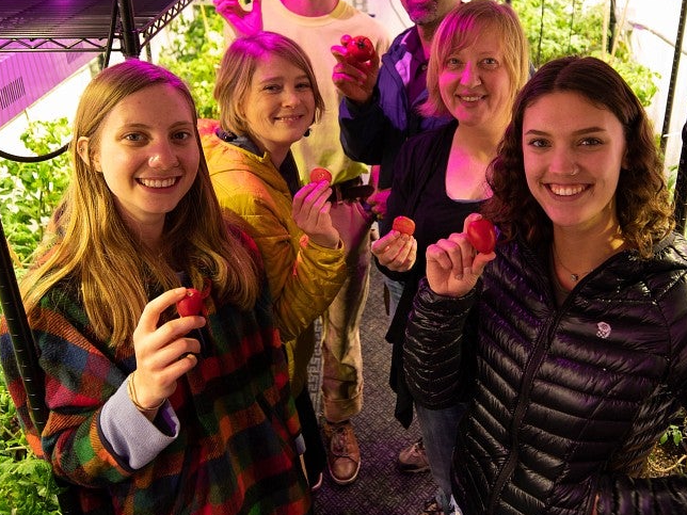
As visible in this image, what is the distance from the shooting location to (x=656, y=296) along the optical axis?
45.2 inches

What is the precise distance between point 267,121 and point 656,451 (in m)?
1.64

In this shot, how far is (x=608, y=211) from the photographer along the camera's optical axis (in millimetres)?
1261

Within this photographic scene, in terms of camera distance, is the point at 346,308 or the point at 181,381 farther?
the point at 346,308

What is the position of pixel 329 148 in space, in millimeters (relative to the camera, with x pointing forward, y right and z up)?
(2588, -43, 404)

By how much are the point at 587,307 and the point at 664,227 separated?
0.64 feet

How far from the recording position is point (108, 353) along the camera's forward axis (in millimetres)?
1347

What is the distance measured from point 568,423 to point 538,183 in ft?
1.41

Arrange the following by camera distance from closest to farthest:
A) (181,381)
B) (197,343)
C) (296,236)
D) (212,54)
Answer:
(197,343)
(181,381)
(296,236)
(212,54)

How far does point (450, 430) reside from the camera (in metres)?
1.85

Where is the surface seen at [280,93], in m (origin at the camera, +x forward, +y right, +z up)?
(1.82, -0.16, 0.43)

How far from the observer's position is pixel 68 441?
4.42 ft

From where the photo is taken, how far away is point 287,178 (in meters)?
2.16

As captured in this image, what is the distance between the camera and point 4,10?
2.25 meters

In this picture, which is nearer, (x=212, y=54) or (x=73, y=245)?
(x=73, y=245)

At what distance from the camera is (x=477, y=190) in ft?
5.77

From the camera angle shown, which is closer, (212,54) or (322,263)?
(322,263)

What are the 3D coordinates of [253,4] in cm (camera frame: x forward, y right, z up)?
(265, -33, 96)

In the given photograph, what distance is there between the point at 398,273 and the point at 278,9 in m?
1.36

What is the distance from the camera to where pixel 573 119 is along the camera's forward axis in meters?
1.18

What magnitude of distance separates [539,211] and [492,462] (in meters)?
0.51

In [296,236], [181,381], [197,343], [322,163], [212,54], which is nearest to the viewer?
[197,343]

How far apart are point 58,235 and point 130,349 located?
262 mm
